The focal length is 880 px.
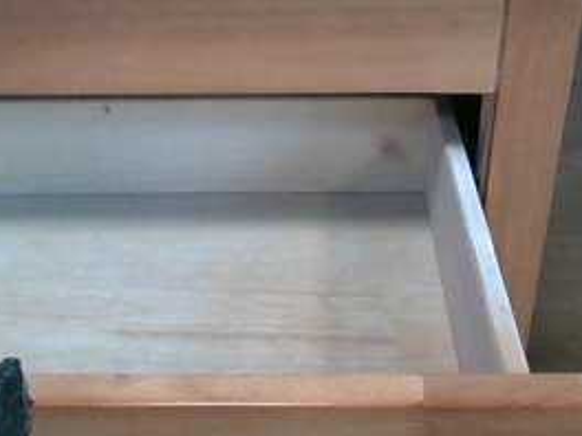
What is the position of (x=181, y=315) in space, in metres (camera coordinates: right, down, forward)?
(-0.057, 0.051, 0.466)

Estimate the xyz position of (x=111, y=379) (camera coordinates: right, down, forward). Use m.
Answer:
(-0.056, 0.051, 0.278)

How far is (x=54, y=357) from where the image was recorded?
0.44 meters

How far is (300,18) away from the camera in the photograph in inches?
16.21

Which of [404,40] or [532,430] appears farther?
[404,40]

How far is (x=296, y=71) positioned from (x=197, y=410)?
20.7cm

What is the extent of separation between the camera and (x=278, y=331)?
45.4 cm

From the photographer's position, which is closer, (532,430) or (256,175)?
(532,430)

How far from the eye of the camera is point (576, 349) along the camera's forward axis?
88.4 centimetres

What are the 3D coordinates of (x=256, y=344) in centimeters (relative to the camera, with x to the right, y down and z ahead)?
(-1.7, 6.4, 44.7)

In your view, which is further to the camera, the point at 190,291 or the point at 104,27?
the point at 190,291

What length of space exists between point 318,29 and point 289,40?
0.049ft

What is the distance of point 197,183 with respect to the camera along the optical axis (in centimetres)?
55.3

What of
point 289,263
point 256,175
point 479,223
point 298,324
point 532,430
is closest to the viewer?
point 532,430

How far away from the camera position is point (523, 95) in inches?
17.14

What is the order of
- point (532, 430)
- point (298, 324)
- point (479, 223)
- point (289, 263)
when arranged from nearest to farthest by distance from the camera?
point (532, 430)
point (479, 223)
point (298, 324)
point (289, 263)

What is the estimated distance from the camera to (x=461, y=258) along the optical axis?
0.42 metres

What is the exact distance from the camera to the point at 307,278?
488mm

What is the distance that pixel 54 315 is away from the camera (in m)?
0.47

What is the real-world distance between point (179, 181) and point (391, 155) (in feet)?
0.44

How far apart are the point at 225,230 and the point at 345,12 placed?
0.553 ft

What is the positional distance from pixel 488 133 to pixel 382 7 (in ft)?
0.30

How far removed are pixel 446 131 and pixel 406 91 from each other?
0.06m
